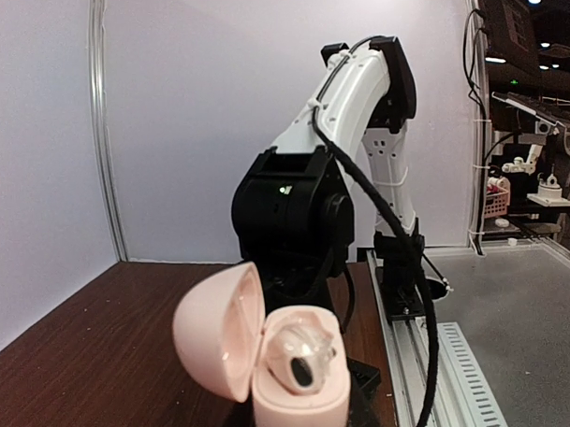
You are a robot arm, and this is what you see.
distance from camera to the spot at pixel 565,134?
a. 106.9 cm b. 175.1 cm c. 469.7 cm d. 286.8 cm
a
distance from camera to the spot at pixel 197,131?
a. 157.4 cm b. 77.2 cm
b
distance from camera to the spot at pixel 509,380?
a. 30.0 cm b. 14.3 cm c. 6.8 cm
a
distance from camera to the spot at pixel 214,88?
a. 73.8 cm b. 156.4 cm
a
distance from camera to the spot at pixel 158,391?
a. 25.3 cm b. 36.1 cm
b
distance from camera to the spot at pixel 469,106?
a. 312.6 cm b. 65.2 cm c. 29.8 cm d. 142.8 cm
b
